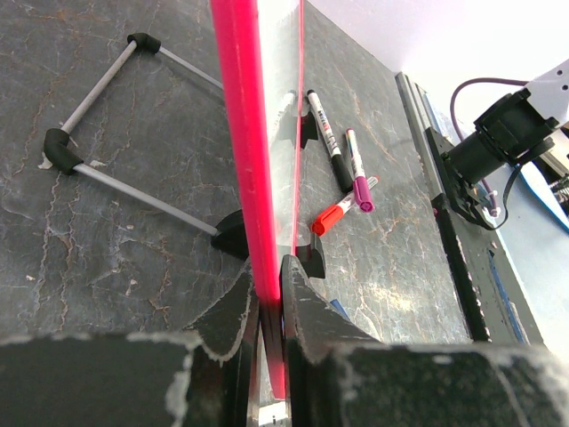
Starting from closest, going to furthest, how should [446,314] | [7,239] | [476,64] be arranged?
[7,239] < [446,314] < [476,64]

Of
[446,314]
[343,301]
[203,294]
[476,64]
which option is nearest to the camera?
[203,294]

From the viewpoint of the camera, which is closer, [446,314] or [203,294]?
[203,294]

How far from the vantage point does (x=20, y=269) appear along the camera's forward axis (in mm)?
157

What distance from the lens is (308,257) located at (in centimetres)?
24.0

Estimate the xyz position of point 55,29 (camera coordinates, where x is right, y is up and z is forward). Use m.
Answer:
(-0.151, 0.121, 0.249)

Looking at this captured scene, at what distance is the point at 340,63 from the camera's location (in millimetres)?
582

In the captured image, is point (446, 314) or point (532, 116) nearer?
point (446, 314)

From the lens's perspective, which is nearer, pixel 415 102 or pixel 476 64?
pixel 415 102

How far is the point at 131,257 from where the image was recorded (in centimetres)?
19.1

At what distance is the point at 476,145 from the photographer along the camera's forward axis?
21.17 inches

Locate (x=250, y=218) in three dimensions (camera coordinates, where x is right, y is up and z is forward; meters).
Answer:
(-0.007, -0.001, 0.081)

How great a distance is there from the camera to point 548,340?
0.45 meters

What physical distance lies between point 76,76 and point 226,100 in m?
0.22

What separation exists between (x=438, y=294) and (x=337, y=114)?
0.758ft

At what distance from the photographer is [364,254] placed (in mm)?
319

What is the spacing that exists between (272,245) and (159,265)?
0.13 meters

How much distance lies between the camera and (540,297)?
52.2 cm

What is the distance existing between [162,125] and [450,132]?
0.64 meters

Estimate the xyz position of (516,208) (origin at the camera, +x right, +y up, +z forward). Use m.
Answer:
(0.432, 0.009, 0.719)

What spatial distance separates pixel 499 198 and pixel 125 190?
627 millimetres

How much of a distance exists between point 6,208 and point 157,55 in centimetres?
18.5

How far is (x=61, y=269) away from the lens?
16.7 cm
